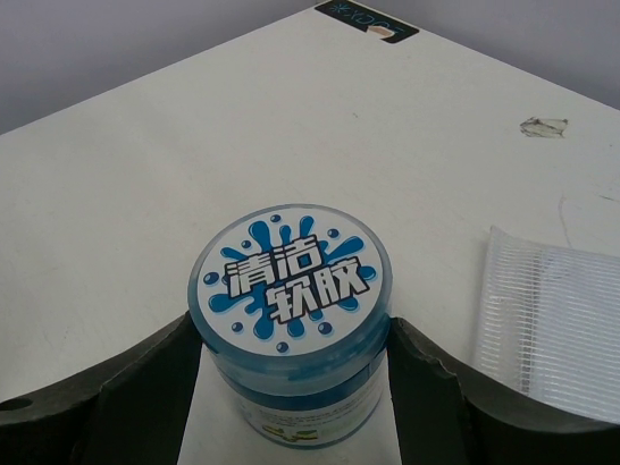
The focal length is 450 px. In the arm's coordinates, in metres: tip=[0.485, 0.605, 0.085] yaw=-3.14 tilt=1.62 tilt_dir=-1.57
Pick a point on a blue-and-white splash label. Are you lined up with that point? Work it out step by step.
Blue-and-white splash label: at (287, 284)
Going straight down, the gripper lands at: (293, 328)
Offset right in the image ≈ 0.000 m
Offset up in the image ≈ -0.002 m
Image right, in the arm's axes = (cos(yaw), sin(yaw)) = (cos(-3.14), sin(-3.14)) = (-1.000, -0.002)
Image up, in the arm's axes = (-sin(yaw), cos(yaw)) = (0.002, -1.000)
Move = offset right × image right + offset up × image up = 0.000 × (-1.000, -0.002) + (-0.002) × (0.002, -1.000) = (0.000, 0.002) m
Goal = tip + move = (0.485, 0.605) + (0.000, 0.002) = (0.485, 0.607) m
Length of the move = √(0.000² + 0.002²) = 0.002 m
Lined up (within 0.02 m)? 0.002 < 0.02, so yes
